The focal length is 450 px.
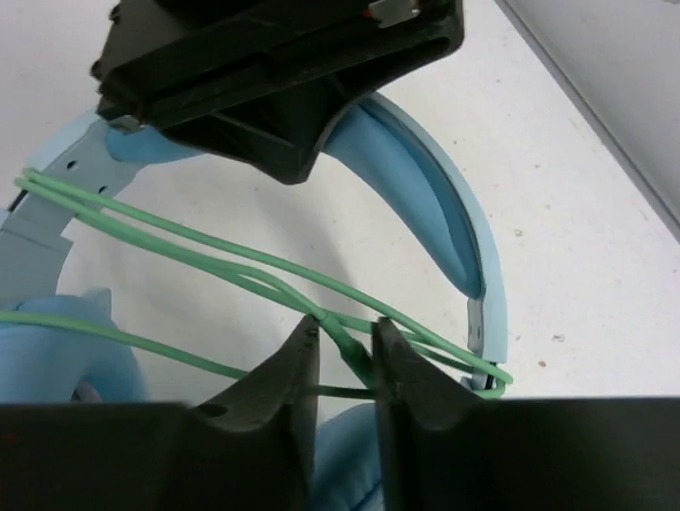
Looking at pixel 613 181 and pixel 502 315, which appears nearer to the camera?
pixel 502 315

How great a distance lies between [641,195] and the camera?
1.383 ft

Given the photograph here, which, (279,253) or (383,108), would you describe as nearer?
(383,108)

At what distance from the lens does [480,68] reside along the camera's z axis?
0.45m

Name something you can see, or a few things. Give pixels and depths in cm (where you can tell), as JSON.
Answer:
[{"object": "thin pale green cord", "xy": [215, 264]}, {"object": "ear cup", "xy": [37, 360], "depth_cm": 13.0}, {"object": "headband arch", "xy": [440, 210], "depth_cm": 15.4}]

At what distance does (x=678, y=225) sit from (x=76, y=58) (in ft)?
1.83

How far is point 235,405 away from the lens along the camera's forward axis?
7.8 cm

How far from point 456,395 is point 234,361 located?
211mm

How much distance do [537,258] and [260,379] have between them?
319 mm

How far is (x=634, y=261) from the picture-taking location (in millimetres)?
380

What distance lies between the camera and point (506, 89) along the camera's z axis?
0.45m

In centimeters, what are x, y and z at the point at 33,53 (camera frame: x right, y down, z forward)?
(-22.7, -15.0, 33.9)

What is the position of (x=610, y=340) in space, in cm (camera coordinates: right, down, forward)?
(20.7, 6.5, 33.8)

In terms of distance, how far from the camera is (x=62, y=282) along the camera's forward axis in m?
0.27

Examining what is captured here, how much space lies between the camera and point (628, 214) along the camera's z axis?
0.40 m

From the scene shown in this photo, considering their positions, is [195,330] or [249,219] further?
[249,219]

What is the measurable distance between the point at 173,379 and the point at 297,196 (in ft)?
0.49

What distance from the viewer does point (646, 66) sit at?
17.88 inches
